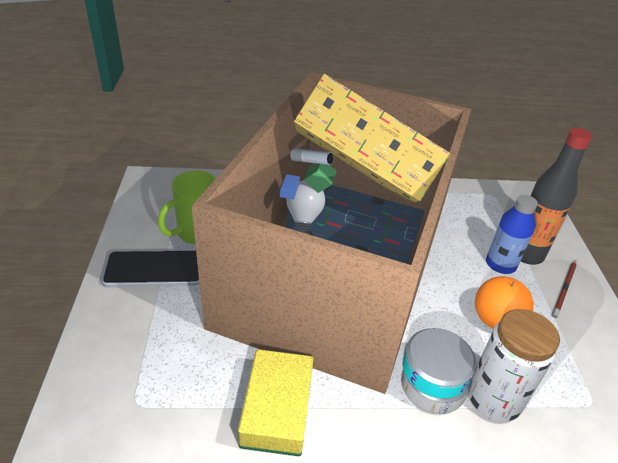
**Tell me how far into the scene the bulb located at (x=305, y=206) sits, measured from the camera. I need it in centimetres.**
80.1

**Tell me how far into the scene the spot at pixel (x=374, y=368) sits, measured from the camera. I need it in centimetres.**
67.2

**Tell me how far into the scene the spot at pixel (x=11, y=86) sits, measured from the camera. I need it in centimetres.**
243.7

